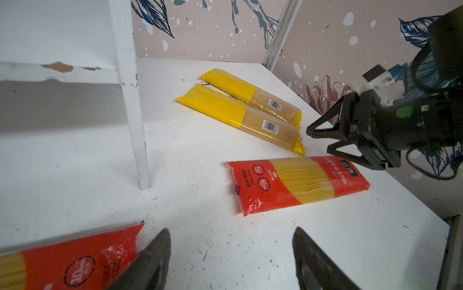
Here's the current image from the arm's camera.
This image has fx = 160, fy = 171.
To get to the red-ended spaghetti packet near (275, 183), which way along the depth axis does the yellow spaghetti packet near (261, 100) move, closer to the camera or farther from it?
Answer:
closer
To get the red-ended spaghetti packet near (275, 183) to the yellow spaghetti packet near (261, 100), which way does it have to go in the frame: down or up?
Answer:
up
What's the sideways direction that gets the gripper clear of the red-ended spaghetti packet near (275, 183)?
Answer:
left
